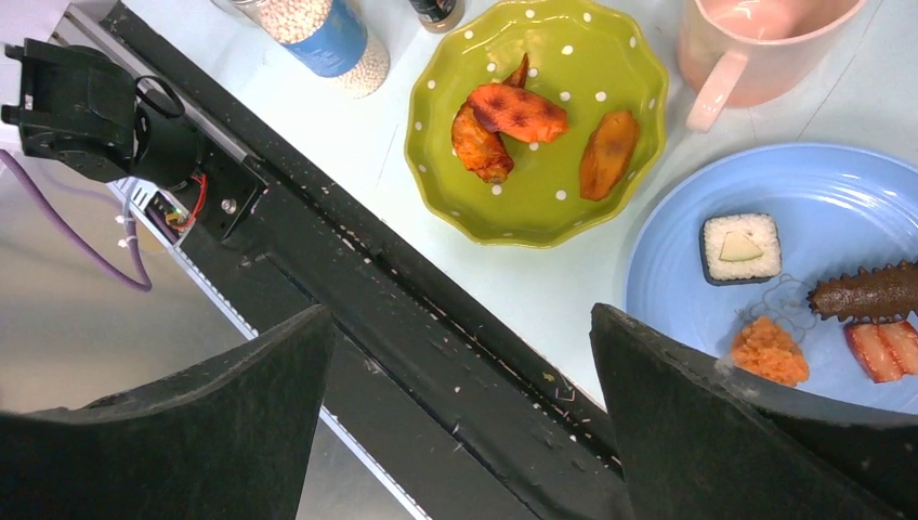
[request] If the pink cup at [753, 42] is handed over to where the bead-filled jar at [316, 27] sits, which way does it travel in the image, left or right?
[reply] Left
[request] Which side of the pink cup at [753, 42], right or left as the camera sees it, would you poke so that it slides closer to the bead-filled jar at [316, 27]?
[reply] Right
